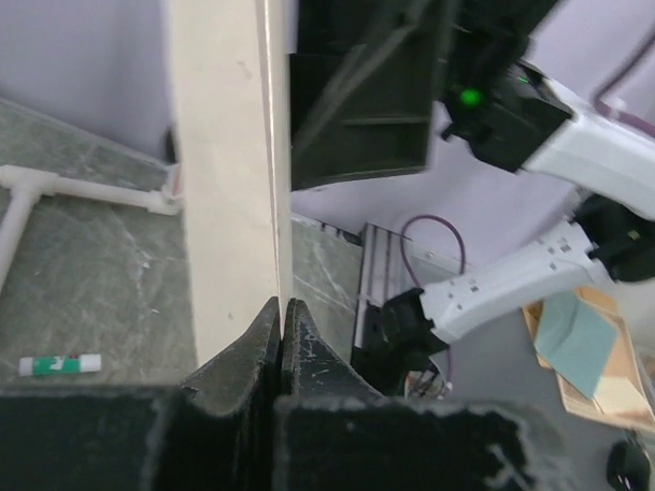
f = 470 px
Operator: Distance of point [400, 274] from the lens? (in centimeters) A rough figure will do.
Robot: 83
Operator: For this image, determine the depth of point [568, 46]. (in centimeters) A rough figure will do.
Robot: 65
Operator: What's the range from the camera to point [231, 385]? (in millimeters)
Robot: 79
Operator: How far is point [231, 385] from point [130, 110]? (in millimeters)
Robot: 803
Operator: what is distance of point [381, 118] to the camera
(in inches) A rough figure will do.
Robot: 8
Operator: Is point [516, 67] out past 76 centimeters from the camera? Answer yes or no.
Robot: No
